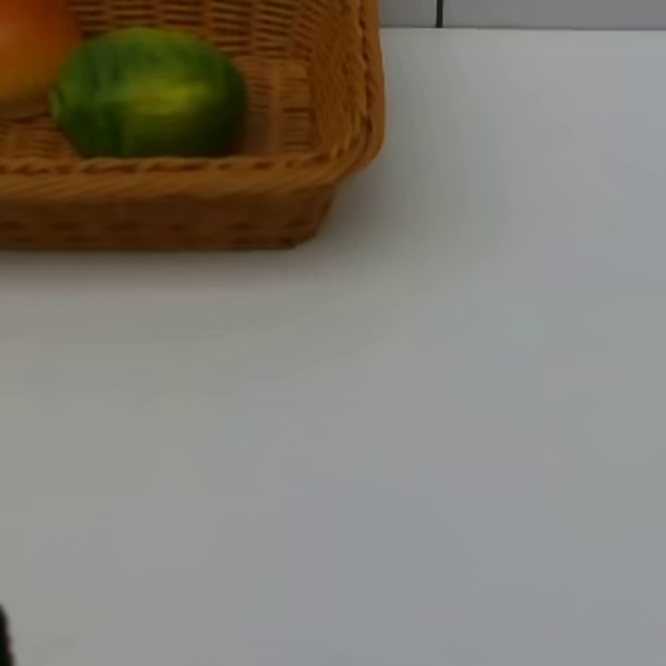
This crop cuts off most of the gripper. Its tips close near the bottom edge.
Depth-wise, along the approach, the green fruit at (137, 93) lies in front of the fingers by 42cm.
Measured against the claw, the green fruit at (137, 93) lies left.
